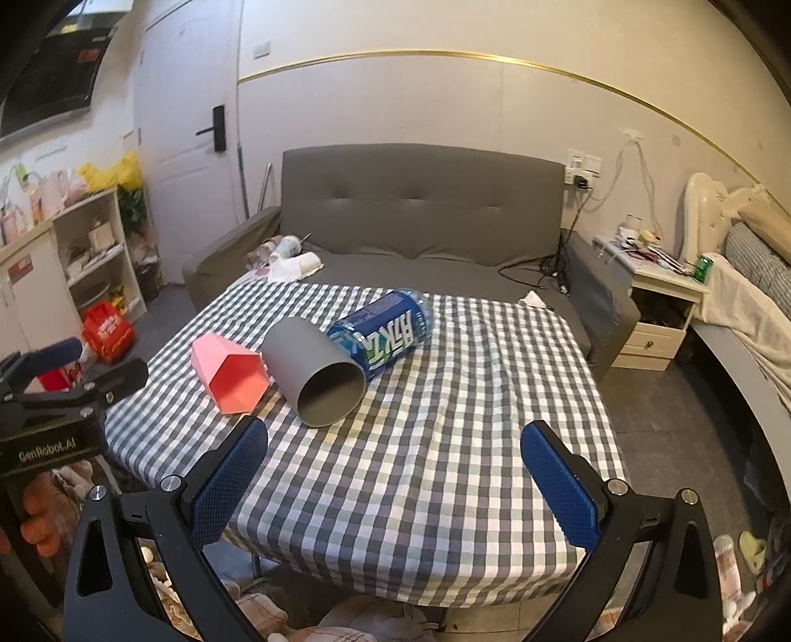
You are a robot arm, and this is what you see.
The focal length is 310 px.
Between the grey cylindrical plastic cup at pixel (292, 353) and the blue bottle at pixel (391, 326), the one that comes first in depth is the grey cylindrical plastic cup.
